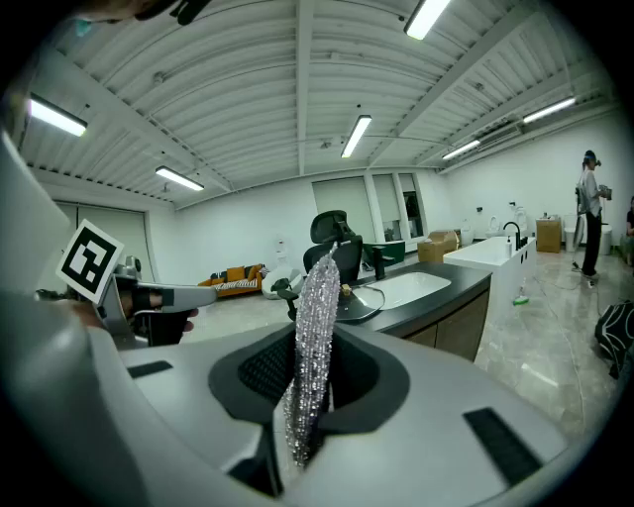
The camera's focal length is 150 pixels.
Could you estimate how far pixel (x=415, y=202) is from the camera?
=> about 13.9 ft
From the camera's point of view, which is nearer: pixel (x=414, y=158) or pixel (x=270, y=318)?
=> pixel (x=270, y=318)
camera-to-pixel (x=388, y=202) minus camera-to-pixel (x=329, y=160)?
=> about 2.4 ft
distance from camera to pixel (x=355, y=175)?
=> about 13.1 ft
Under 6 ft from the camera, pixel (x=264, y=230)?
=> no
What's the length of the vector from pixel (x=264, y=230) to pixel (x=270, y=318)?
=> about 7.8 ft
